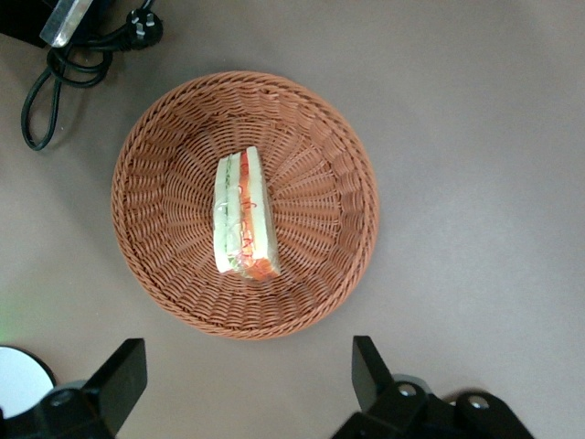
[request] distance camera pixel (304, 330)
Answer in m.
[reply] 0.457 m
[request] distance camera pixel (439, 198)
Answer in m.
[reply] 0.406 m
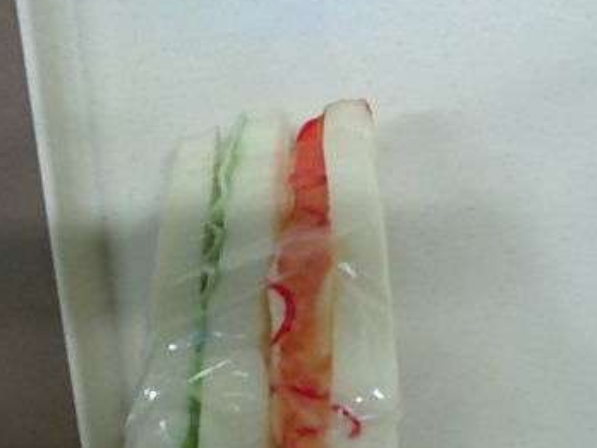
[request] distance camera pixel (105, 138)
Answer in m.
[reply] 0.198 m
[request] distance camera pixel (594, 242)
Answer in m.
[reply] 0.189 m
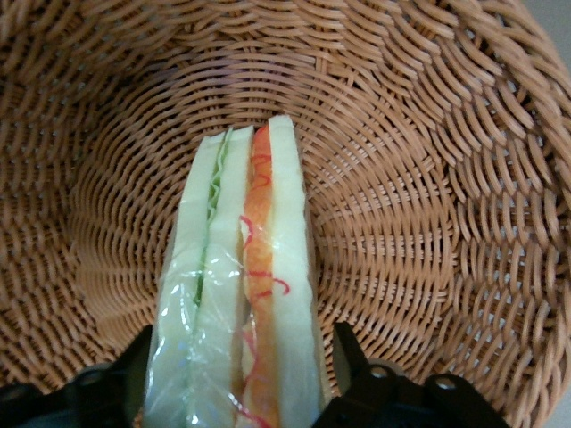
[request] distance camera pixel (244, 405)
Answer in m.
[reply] 0.086 m
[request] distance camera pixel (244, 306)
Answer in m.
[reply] 0.098 m
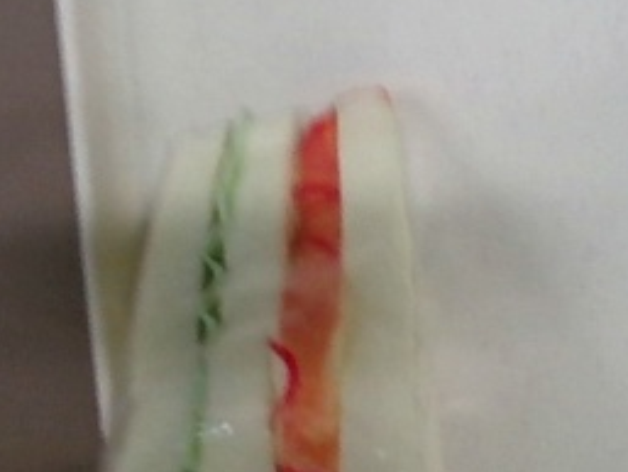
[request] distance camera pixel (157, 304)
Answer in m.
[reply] 0.174 m
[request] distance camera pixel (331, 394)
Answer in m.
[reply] 0.152 m
